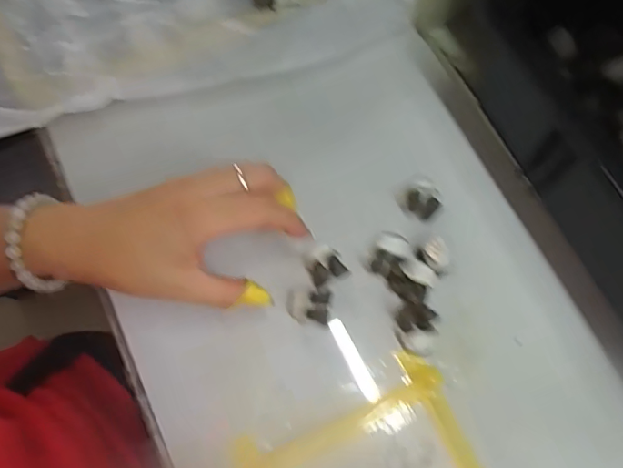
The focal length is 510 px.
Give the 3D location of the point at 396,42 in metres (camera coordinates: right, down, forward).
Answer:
(0.069, -0.157, 0.420)

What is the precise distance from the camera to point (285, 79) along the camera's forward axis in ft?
1.360

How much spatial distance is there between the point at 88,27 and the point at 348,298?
28.8cm

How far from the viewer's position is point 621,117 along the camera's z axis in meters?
0.337

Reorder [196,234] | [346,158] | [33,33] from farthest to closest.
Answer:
[346,158] → [33,33] → [196,234]

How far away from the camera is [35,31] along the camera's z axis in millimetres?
396

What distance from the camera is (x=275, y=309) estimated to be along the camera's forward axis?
35.2cm

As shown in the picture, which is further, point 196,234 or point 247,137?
point 247,137

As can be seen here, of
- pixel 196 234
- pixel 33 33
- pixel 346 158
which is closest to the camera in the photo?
pixel 196 234

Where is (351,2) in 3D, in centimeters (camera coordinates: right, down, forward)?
(3.2, -18.5, 41.0)

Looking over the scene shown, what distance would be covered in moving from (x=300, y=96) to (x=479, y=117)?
157 millimetres

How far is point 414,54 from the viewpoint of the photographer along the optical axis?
1.401 ft

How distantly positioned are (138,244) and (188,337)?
0.316ft

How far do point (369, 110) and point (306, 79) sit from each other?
0.214 ft

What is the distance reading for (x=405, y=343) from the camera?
0.337 metres

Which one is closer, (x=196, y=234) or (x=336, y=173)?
(x=196, y=234)

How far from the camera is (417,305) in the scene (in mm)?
338

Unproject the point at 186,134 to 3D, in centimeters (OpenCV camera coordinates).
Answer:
(-10.3, -8.3, 42.6)

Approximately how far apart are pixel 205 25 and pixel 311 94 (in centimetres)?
9.9

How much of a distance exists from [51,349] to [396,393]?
31.9 cm

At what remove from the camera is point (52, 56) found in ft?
1.277

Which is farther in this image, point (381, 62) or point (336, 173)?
point (336, 173)

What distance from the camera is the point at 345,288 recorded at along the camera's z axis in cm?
35.6
